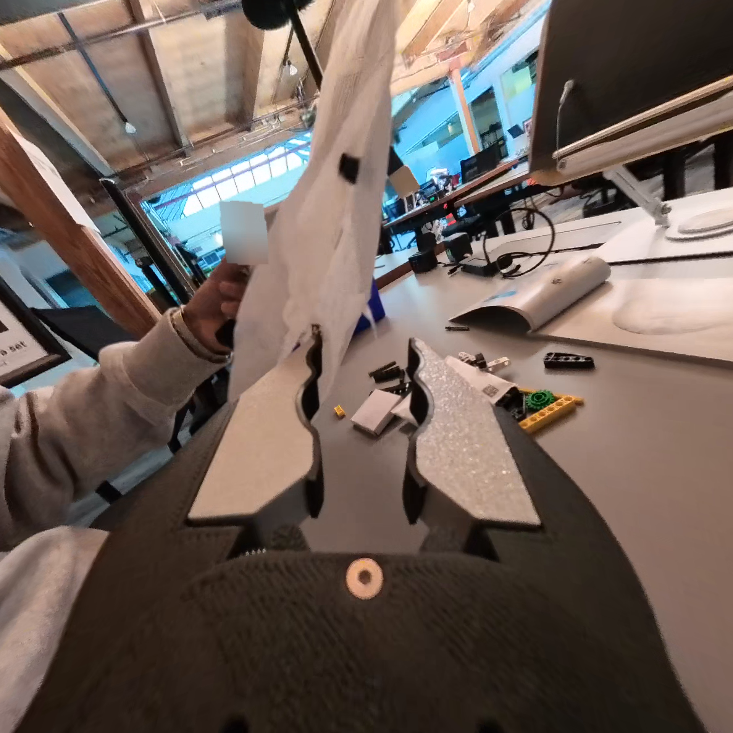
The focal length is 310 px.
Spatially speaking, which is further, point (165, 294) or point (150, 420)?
point (165, 294)

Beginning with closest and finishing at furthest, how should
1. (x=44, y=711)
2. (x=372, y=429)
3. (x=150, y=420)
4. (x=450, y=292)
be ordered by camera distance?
(x=44, y=711), (x=372, y=429), (x=150, y=420), (x=450, y=292)

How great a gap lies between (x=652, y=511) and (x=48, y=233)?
2272 millimetres

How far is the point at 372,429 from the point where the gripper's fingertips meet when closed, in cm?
18.2

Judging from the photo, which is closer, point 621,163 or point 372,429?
point 372,429

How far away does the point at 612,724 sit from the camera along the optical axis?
37 mm

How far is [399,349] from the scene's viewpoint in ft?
1.601

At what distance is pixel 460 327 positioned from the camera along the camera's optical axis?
44.5 cm

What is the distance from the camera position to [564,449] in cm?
21.3

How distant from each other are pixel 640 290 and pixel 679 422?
0.200 metres

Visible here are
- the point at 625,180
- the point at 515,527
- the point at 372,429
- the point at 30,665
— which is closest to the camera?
the point at 515,527

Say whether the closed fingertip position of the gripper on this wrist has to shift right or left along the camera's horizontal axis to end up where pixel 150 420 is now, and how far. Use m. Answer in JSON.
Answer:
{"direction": "left", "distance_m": 0.241}

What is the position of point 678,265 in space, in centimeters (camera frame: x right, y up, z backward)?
(34.5, 11.1, -34.0)

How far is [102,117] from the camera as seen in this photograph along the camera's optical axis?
3.906m

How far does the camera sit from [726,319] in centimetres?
24.2

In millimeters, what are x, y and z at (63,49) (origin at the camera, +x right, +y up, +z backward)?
(-2500, 2613, -2538)

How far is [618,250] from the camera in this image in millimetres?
431

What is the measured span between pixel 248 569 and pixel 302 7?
2265 millimetres

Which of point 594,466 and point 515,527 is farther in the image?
point 594,466

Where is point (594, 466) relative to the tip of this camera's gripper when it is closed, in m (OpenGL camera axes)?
(0.144, -0.077, -0.041)

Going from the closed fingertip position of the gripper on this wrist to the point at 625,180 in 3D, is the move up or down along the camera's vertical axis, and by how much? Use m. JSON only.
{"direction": "up", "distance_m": 0.228}

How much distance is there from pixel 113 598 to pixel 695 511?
0.759 feet

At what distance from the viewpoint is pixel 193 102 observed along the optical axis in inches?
176.96

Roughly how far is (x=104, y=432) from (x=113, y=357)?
0.273ft

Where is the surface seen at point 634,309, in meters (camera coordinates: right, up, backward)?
(0.263, 0.056, -0.302)

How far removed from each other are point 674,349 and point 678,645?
0.205m

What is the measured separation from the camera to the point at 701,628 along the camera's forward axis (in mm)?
121
